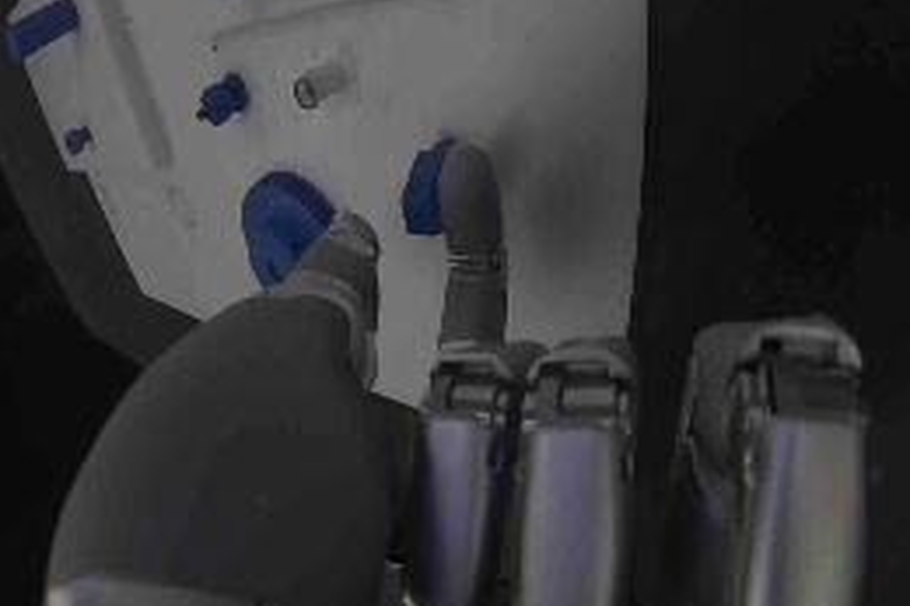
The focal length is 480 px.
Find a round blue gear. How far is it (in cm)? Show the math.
Pixel: (281, 215)
Edges: (250, 255), (310, 182)
Span in the image = √((310 − 250)² + (255 − 182)²) = 94 px
Actual span ≈ 4.3 cm
Depth = focal length × actual span / span in the image = 480 × 4.3 / 94 = 22.0 cm
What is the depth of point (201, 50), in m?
0.193
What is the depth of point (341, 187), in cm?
19.2
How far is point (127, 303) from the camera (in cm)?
46.5
